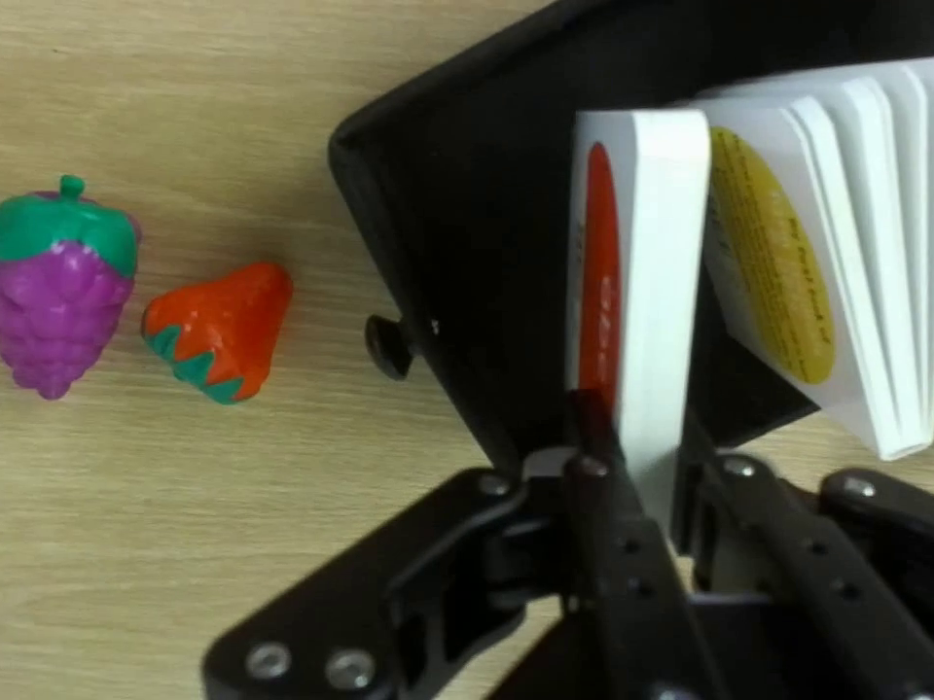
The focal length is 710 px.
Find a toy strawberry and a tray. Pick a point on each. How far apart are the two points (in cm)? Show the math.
Toy strawberry: pixel (220, 332), depth ~ 23.1 cm
Tray: pixel (489, 233), depth ~ 26.3 cm
Gap across the image ~ 9.4 cm
Depth gap = 26.3 - 23.1 = 3.2 cm
Total distance = sqrt(gap across the image**2 + depth gap**2) = sqrt(9.4**2 + 3.2**2) = 9.9 cm
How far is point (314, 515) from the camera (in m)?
0.305
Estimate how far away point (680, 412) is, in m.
0.147
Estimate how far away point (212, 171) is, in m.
0.250
